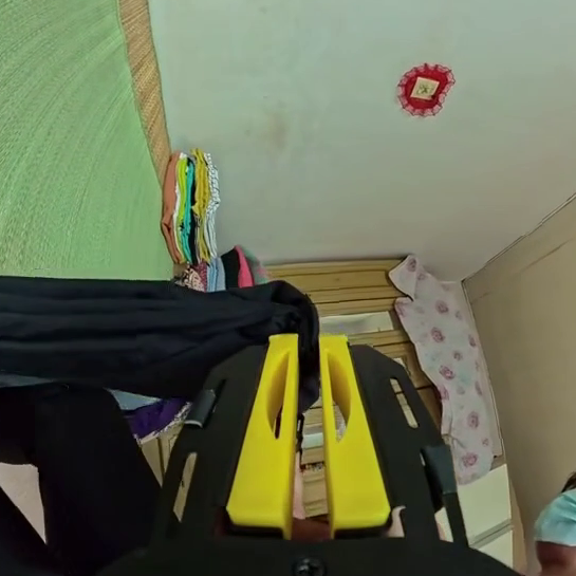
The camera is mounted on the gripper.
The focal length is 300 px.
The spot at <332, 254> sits 2.53m from the camera.
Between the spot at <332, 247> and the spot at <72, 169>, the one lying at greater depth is the spot at <332, 247>.
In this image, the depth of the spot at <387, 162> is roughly 1.67m.
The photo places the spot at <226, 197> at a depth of 1.78m.
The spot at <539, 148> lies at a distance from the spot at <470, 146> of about 0.58m.
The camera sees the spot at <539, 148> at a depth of 1.48m.
